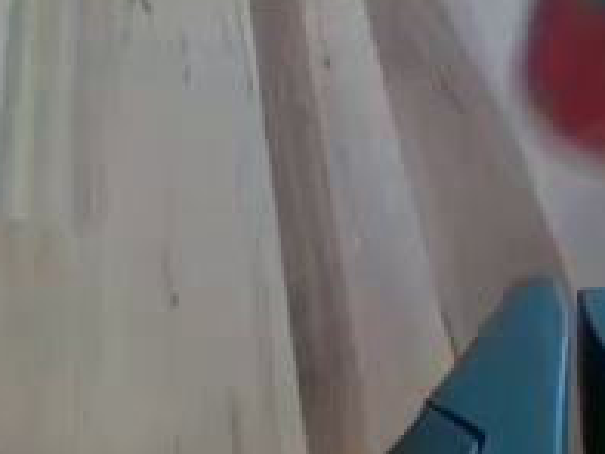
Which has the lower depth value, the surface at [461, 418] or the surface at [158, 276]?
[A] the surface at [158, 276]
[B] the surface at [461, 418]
B
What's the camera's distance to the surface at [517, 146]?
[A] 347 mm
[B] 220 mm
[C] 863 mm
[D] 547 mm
A
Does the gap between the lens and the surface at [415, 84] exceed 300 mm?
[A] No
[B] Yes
B
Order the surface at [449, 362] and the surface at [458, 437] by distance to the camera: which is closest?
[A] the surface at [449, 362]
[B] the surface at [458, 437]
B
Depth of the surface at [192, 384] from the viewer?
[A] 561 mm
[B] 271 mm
B
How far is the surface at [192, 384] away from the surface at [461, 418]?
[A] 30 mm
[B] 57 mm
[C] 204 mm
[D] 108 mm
C
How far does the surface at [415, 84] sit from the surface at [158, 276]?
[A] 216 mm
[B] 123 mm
B
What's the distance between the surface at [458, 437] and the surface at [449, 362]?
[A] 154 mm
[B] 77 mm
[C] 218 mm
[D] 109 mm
C
